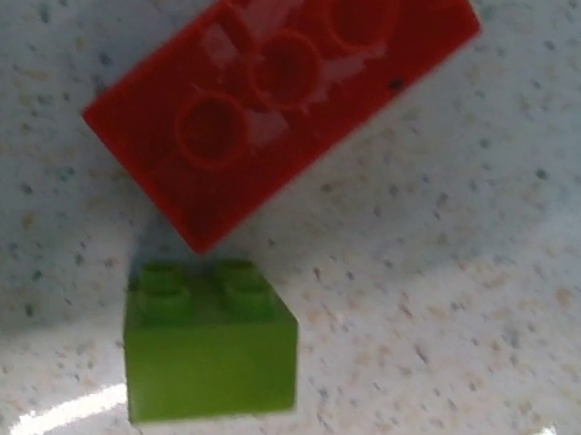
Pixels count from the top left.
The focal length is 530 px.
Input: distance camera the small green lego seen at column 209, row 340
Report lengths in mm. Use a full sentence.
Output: The small green lego seen at column 209, row 340 has a depth from the camera of 94 millimetres.
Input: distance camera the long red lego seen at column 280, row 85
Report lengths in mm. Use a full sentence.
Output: The long red lego seen at column 280, row 85 has a depth from the camera of 91 millimetres.
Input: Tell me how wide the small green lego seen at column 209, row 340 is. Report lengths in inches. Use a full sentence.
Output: The true width of the small green lego seen at column 209, row 340 is 1.2 inches.
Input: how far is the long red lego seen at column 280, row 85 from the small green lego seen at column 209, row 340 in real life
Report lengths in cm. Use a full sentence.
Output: A string stretched from the small green lego seen at column 209, row 340 to the long red lego seen at column 280, row 85 would measure 4.6 centimetres.
